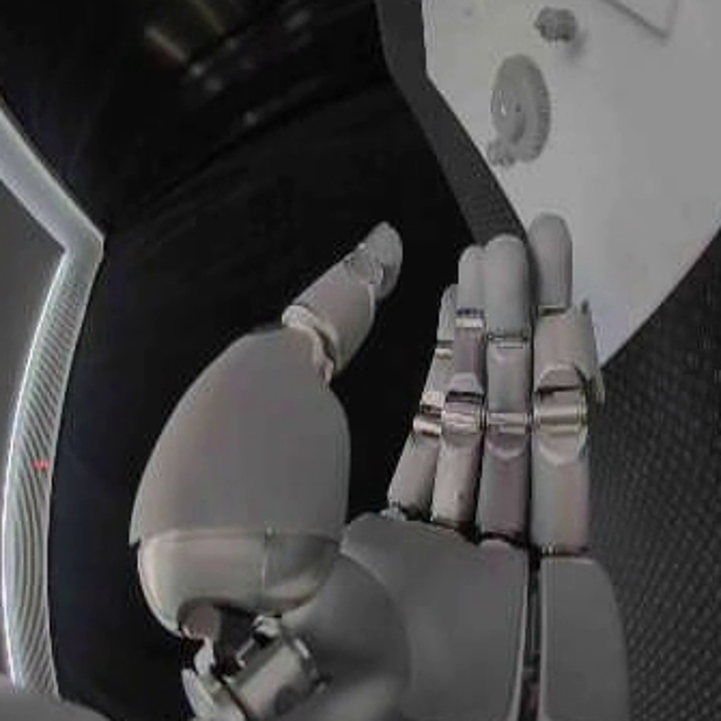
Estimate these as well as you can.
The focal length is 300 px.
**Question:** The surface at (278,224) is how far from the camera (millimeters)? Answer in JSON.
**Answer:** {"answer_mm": 937}

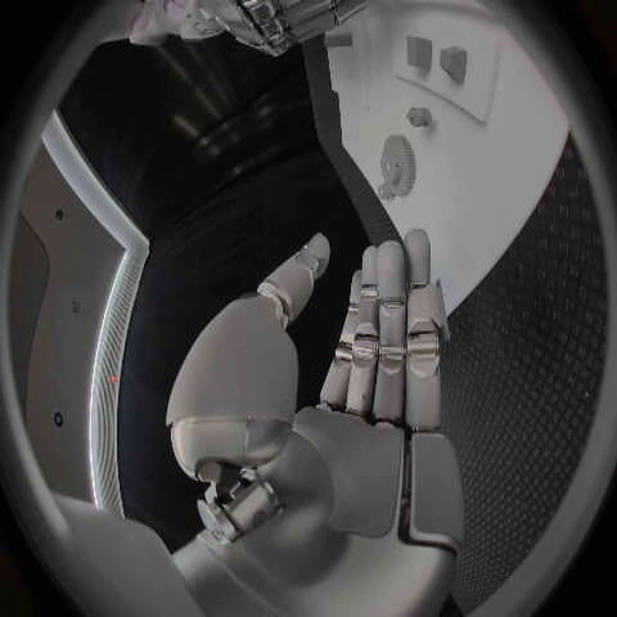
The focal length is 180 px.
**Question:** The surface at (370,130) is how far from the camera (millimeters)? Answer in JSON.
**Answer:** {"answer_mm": 207}

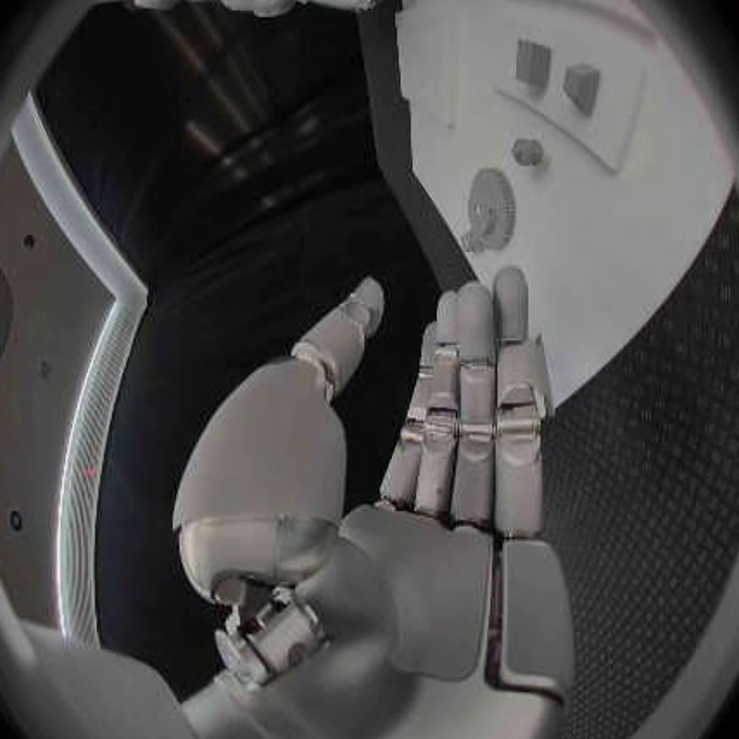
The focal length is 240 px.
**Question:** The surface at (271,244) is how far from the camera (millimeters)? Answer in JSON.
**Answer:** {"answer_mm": 1071}

